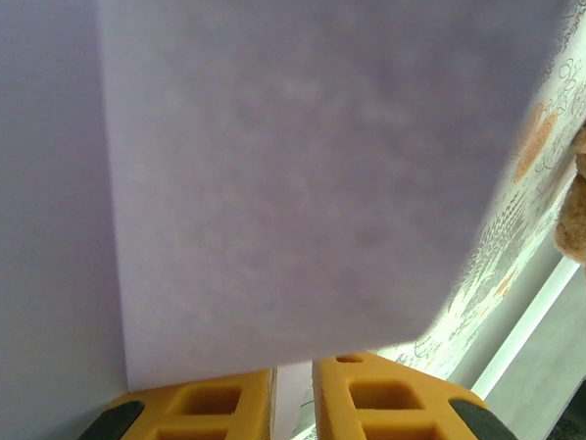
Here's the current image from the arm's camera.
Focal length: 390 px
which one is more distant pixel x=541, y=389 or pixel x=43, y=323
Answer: pixel x=541, y=389
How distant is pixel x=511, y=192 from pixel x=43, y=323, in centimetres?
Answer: 23.0 centimetres
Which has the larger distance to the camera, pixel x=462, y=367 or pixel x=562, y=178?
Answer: pixel x=462, y=367
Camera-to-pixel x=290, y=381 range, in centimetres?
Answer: 10.6 centimetres
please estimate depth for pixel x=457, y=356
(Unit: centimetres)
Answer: 54.1 centimetres
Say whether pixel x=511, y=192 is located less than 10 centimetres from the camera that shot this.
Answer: no
